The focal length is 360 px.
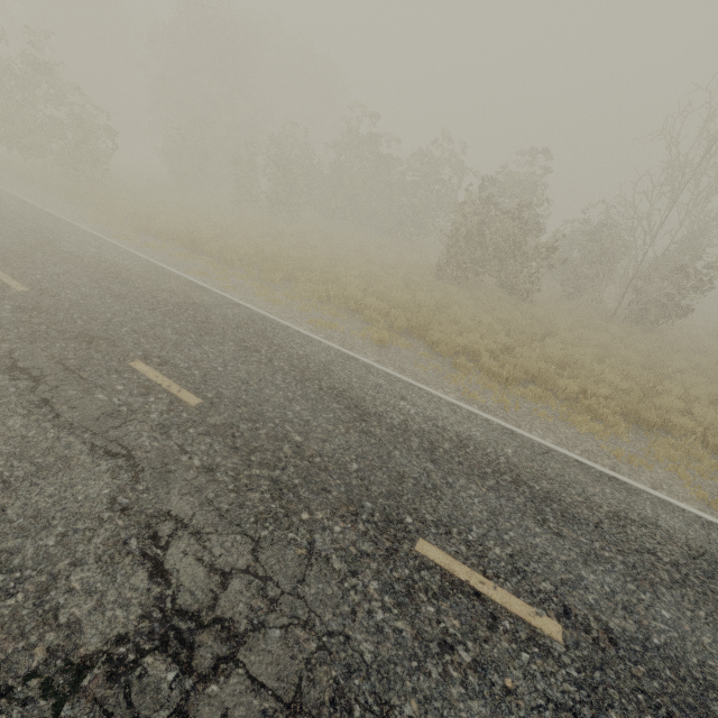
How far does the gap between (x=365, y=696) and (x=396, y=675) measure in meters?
0.29

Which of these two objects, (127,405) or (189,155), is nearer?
(127,405)

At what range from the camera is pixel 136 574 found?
3072mm

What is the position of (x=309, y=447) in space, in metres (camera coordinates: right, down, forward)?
(-0.68, 1.20, 4.88)

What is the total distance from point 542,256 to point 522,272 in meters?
1.07

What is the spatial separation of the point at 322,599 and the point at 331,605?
0.30ft

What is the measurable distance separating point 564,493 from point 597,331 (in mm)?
13162

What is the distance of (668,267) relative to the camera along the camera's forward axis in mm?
16250

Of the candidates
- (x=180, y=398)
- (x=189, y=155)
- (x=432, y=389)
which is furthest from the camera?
(x=189, y=155)

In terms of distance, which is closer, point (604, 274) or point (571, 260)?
point (604, 274)

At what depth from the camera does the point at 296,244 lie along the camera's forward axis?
1769cm

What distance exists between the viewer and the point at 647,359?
12.8m

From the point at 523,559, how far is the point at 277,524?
2767mm

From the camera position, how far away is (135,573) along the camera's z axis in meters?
3.08

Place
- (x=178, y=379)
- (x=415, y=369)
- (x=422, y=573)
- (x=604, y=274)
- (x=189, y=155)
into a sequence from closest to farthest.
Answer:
(x=422, y=573), (x=178, y=379), (x=415, y=369), (x=604, y=274), (x=189, y=155)

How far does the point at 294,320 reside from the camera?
368 inches

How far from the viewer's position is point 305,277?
42.2 feet

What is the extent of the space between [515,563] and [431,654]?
1494 mm

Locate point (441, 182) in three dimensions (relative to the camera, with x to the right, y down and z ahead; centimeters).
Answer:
(525, -1124, 2284)

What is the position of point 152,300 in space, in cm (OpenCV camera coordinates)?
(-459, -130, 795)

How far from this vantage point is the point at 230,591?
3104 mm

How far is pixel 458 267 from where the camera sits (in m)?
17.0

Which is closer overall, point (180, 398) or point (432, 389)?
point (180, 398)
